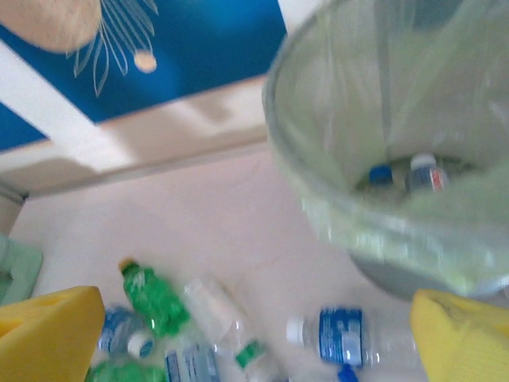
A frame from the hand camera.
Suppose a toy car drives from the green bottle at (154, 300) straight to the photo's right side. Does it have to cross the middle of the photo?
yes
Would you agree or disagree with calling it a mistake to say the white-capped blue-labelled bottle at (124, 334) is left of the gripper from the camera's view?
disagree
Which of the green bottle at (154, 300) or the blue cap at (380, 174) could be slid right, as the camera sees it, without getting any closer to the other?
the blue cap
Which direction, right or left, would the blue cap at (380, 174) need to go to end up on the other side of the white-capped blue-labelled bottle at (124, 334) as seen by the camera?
left
